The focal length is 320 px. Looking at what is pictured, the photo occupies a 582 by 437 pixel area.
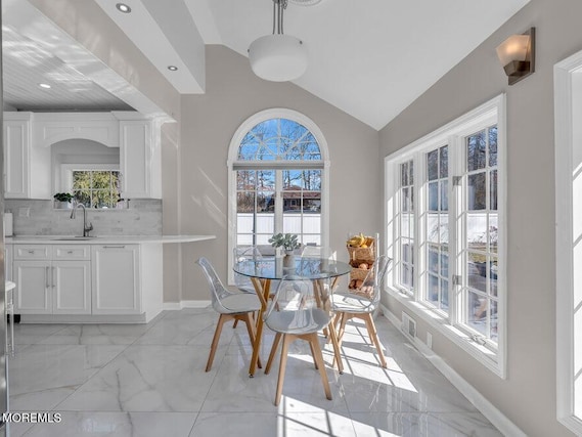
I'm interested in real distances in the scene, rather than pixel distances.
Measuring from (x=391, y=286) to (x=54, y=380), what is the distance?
3361 millimetres

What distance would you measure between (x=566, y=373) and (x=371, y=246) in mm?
2374

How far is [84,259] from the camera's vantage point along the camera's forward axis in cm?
347

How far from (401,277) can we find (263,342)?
1.78m

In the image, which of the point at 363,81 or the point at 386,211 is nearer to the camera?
the point at 363,81

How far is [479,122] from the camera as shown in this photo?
215 centimetres

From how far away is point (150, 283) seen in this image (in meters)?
3.77

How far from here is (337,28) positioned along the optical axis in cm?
267

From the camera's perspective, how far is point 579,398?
1.39 m

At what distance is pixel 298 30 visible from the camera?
298 centimetres

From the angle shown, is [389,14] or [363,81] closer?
[389,14]

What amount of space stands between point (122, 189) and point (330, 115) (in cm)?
283

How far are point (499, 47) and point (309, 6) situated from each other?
149cm

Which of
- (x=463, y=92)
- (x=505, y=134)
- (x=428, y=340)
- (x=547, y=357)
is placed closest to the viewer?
(x=547, y=357)

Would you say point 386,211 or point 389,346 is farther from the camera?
point 386,211

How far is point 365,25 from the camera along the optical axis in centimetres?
246

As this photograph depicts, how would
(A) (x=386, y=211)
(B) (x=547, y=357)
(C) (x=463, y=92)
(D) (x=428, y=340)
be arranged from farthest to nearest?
(A) (x=386, y=211), (D) (x=428, y=340), (C) (x=463, y=92), (B) (x=547, y=357)

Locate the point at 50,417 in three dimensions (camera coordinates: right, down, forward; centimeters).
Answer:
(-151, 124, 196)

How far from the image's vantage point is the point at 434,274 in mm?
2922

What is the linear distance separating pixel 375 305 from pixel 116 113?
11.9ft

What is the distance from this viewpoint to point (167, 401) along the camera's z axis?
2.11 metres

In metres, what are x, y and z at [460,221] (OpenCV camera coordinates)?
(1.29, 0.02, 2.43)

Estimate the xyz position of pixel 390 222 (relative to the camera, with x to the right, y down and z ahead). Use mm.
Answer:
(1200, 49, 3839)
